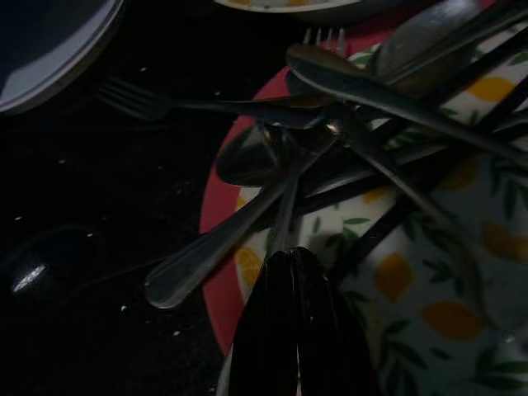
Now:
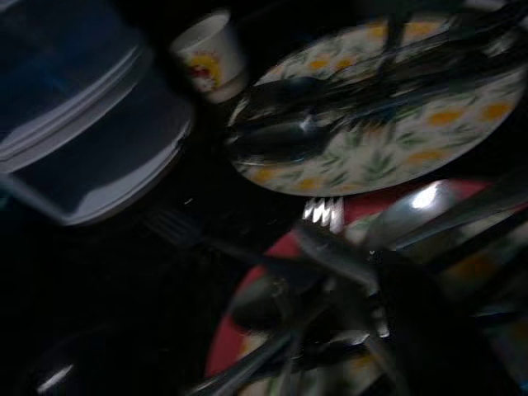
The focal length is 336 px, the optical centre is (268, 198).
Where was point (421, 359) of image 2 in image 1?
on the gripper
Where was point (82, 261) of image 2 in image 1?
[18, 157]
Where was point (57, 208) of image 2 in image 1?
out of view
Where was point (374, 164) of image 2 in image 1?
out of view
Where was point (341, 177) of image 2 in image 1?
out of view
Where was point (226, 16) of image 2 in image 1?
out of view
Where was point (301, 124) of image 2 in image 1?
out of view
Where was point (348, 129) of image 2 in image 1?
out of view
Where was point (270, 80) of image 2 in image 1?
out of view
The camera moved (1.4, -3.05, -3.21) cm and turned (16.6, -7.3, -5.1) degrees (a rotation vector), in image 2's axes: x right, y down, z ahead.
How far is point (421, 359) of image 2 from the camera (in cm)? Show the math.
Same point in image 1: it moves with the camera, so can't triangulate
Depth ~ 6.9 cm
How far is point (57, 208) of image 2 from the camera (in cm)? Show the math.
Same point in image 1: out of view, so can't triangulate
Depth ~ 36.0 cm
